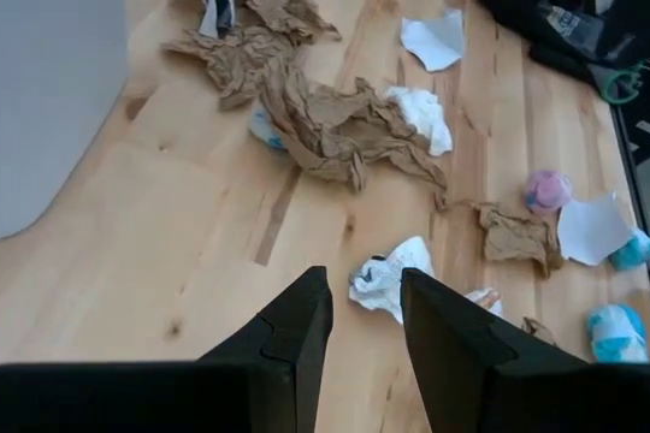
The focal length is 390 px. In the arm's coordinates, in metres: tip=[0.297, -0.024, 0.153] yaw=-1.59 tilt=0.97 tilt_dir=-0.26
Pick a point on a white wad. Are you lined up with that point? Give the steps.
White wad: at (388, 276)
Going straight down, the gripper lands at: (264, 387)
Offset right in the image: about 0.080 m
Offset up in the image: about 0.077 m
Image right, in the arm's axes = (cos(yaw), sin(yaw)) = (cos(-1.59), sin(-1.59)) = (-0.019, -1.000)
Image up, in the arm's axes = (-sin(yaw), cos(yaw)) = (1.000, -0.019)
Move = offset right * image right + offset up * image up = 0.080 * (-0.019, -1.000) + 0.077 * (1.000, -0.019) = (0.075, -0.081) m
Target = tip + move = (0.297, -0.024) + (0.075, -0.081) = (0.372, -0.105) m
Length of the move = sqrt(0.075^2 + (-0.081)^2) = 0.110 m
Lined up (within 0.02 m)? 0.110 >= 0.02, so no
